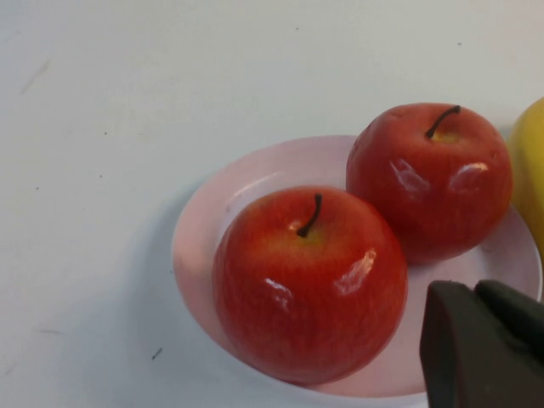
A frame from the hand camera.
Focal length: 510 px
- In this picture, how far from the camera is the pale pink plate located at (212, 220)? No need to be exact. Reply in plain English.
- The depth of the pale pink plate located at (212, 220) is 30 cm.
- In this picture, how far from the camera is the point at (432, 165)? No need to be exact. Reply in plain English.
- The depth of the point at (432, 165) is 23 cm.
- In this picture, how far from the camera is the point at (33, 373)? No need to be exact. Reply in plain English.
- The depth of the point at (33, 373) is 24 cm.
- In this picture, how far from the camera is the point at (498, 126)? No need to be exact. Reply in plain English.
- The depth of the point at (498, 126) is 38 cm.
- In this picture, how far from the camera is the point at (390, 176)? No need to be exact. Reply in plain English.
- The depth of the point at (390, 176) is 24 cm.
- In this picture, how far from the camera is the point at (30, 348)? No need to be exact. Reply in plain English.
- The depth of the point at (30, 348) is 24 cm.
